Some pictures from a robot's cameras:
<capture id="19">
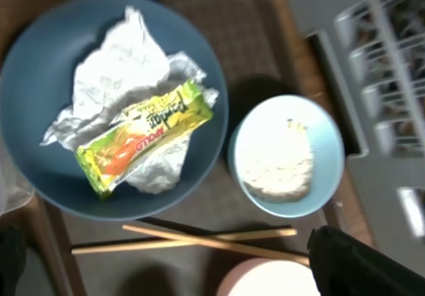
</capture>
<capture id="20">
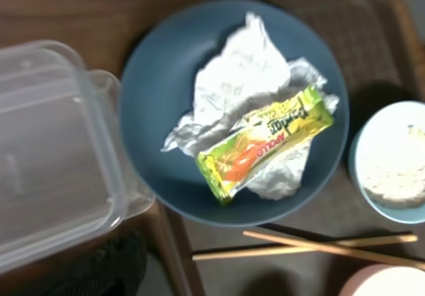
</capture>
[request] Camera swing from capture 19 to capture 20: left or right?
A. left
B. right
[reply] A
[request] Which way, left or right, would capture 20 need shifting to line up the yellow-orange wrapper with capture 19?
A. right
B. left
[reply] B
